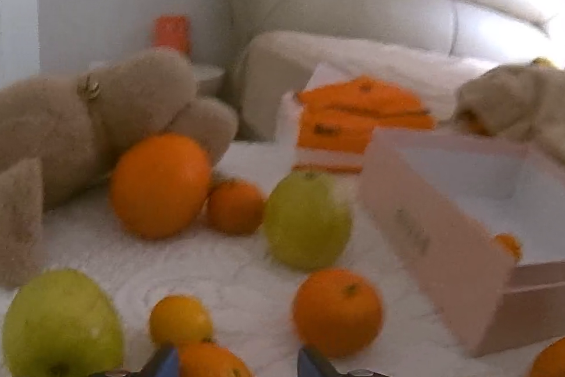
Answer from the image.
Reading the photo right to left like a line of Arabic text, do you come to the big orange at x=159, y=186 after or before the photo's centre?
Options: after | before

after

Which side edge, left or right, would the box at x=440, y=194 leave the frame through if it took the longest horizontal path out?
Options: right | left

left

In a horizontally flipped copy of this photo, is the smaller orange at x=236, y=202 to the left or right of the tan plush dog?
Options: left | right

left

Plotting raw top-origin pixel (x, y) centers on a standard y-up chart, which point sits nearer the chart's bottom, the tan plush dog or the smaller orange at x=236, y=202?
Options: the tan plush dog | the smaller orange

the tan plush dog

If the image is turned a quarter turn counterclockwise, does the tan plush dog end up lower or higher than the big orange at x=159, y=186?
Options: lower | higher

lower

